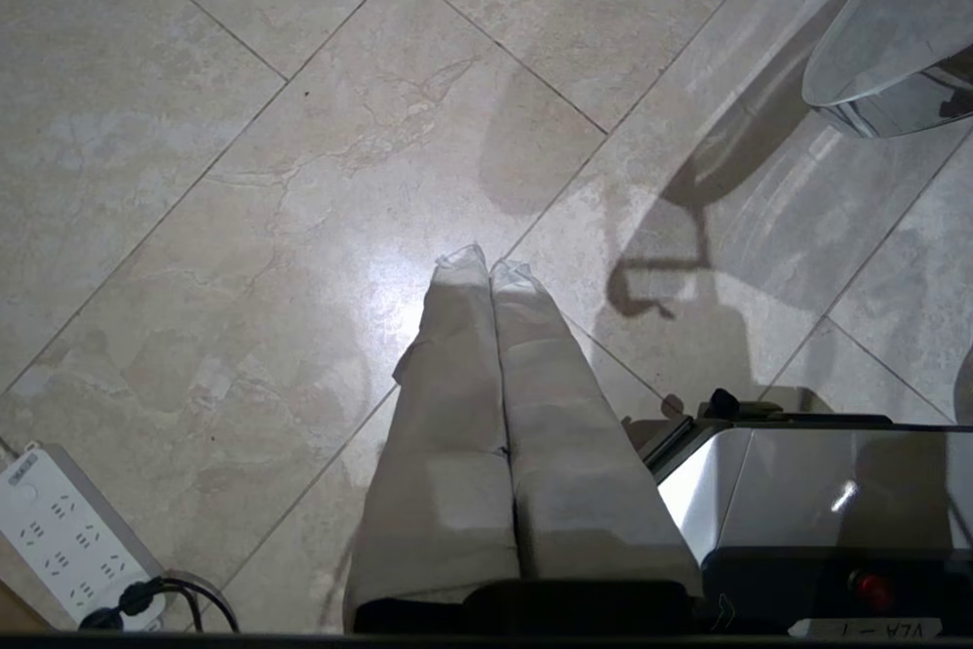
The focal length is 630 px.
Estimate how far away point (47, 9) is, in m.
0.763
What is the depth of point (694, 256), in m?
0.754
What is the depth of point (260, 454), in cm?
72.6
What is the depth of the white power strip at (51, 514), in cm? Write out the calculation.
Physical size ≈ 19.0 cm
Endpoints: (11, 465), (119, 595)
Size in pixels = √((119 − 11)² + (595 − 465)²) = 169 px
Depth = focal length × physical size / size in pixels = 630 × 19.0 / 169 = 70.8 cm
